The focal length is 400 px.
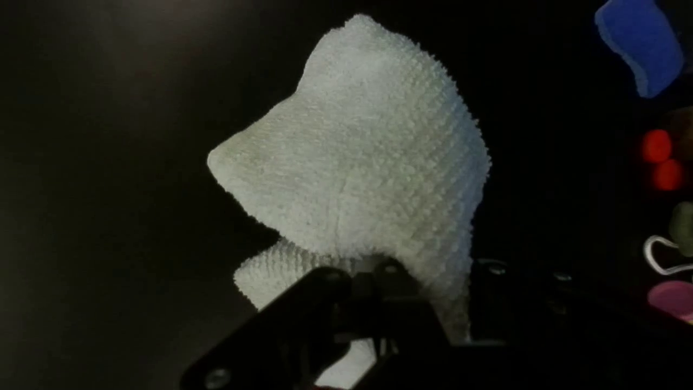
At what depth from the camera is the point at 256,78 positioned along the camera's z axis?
280mm

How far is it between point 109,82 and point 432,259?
0.770ft

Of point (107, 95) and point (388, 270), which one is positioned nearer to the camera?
point (388, 270)

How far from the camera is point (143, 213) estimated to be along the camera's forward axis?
265 millimetres

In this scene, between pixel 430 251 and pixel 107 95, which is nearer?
pixel 430 251

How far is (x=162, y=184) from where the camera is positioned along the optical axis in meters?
0.267

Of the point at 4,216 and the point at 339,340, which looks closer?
the point at 339,340

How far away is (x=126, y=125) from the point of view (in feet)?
0.841

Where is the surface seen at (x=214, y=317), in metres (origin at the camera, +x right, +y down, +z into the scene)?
(-0.096, 0.086, 0.285)

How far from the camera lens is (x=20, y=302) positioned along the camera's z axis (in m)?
0.248

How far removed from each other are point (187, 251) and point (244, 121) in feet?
0.324

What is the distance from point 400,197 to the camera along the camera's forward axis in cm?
13.5

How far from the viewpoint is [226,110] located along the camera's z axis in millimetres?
276

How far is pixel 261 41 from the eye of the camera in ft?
0.917

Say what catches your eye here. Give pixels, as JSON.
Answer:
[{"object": "towel", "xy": [358, 145]}]

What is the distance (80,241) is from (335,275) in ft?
0.702

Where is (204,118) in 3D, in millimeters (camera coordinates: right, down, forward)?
(-98, -53, 272)

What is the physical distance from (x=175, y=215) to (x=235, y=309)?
8.0 cm
